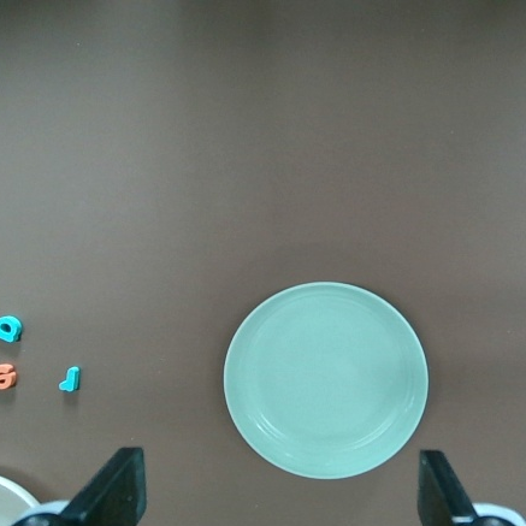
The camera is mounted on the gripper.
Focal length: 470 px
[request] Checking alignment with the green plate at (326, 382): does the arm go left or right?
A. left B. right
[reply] B
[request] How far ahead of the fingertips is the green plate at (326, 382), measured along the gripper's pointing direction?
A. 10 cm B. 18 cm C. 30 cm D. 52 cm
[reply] C
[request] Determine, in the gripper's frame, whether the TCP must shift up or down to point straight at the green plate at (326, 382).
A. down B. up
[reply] A
